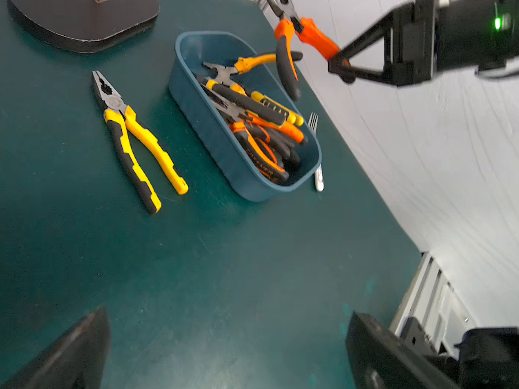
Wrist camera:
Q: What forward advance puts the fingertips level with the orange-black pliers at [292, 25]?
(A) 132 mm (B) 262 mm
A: (B)
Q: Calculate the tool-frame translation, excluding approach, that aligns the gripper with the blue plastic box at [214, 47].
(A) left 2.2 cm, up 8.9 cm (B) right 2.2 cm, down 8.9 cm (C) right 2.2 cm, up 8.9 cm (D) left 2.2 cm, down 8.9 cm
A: (A)
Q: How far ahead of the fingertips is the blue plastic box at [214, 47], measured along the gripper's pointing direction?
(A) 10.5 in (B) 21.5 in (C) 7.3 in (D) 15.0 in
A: (D)
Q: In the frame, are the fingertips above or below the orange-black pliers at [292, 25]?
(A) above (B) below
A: (B)
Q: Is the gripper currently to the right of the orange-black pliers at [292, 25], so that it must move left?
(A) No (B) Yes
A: (A)
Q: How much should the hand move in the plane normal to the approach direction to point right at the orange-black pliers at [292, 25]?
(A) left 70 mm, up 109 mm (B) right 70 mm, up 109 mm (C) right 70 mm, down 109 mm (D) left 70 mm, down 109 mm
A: (B)
